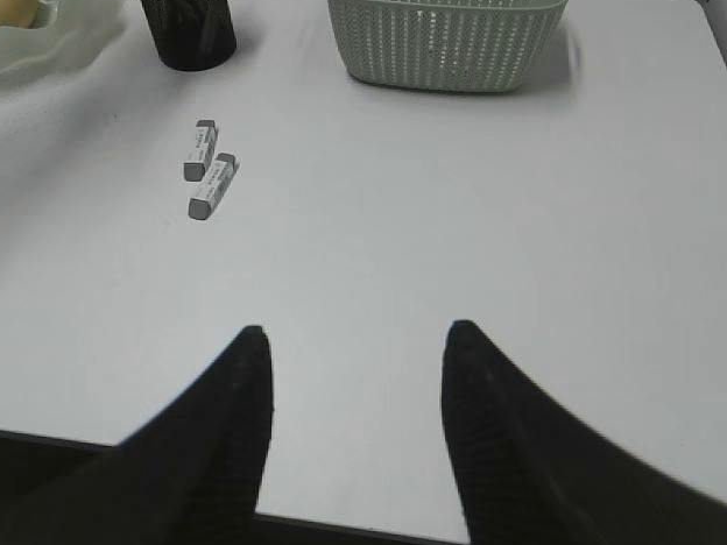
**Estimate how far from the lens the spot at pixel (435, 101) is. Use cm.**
Roughly 49.4 cm

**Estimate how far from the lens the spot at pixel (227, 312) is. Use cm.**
Roughly 37.4 cm

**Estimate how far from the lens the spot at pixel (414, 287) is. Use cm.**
Roughly 38.3 cm

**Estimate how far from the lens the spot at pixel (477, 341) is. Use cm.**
Roughly 10.8 cm

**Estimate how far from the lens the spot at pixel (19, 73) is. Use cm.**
Roughly 52.3 cm

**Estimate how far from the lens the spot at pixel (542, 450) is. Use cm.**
Roughly 7.6 cm

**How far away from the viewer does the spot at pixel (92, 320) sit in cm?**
Roughly 37.3 cm

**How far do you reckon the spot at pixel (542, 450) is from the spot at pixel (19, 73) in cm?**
Roughly 59.7 cm

